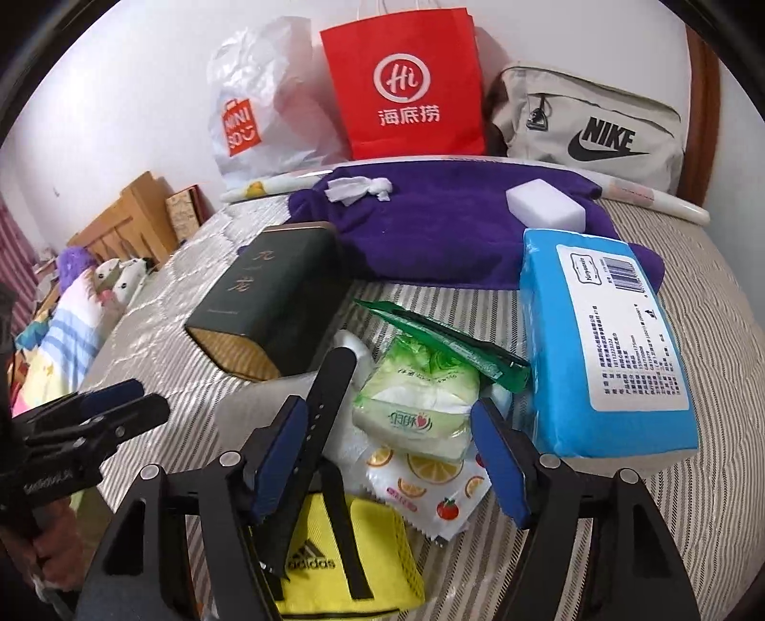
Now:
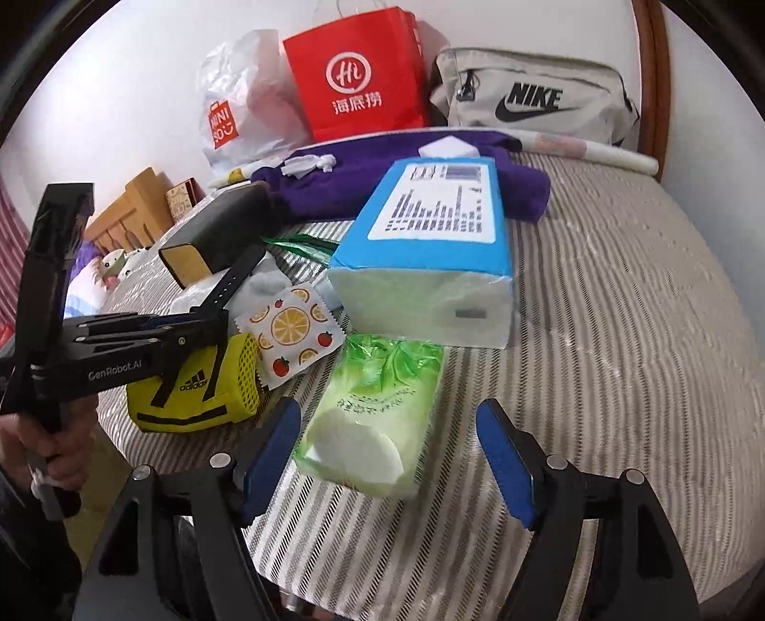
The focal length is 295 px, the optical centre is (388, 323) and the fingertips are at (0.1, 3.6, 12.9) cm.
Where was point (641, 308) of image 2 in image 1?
[725, 407]
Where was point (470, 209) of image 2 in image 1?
[661, 354]
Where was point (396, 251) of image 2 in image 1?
[623, 432]
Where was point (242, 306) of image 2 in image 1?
[352, 446]
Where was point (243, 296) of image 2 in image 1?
[348, 430]
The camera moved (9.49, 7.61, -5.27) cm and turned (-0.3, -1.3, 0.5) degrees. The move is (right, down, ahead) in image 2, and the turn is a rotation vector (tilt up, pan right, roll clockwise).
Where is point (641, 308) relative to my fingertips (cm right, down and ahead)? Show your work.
In image 1: (725, 407)
Lens distortion: too large to triangulate
Estimated depth ≈ 15.2 cm
Right of the camera ≈ 18.1 cm
Down from the camera ≈ -1.1 cm
From the fingertips = (right, down, depth) - fingertips = (18.1, -1.1, 15.2) - (0.1, 3.6, 12.9) = (18.0, -4.7, 2.3) cm
Between the fingers? no
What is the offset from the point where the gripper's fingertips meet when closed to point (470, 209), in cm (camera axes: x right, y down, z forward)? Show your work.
In image 1: (661, 354)
Lens distortion: too large to triangulate
Estimated depth ≈ 14.9 cm
Right of the camera ≈ 4.5 cm
Down from the camera ≈ -6.3 cm
From the fingertips = (right, down, depth) - fingertips = (4.5, -6.3, 14.9) - (0.1, 3.6, 12.9) = (4.4, -9.9, 2.0) cm
Between the fingers? no
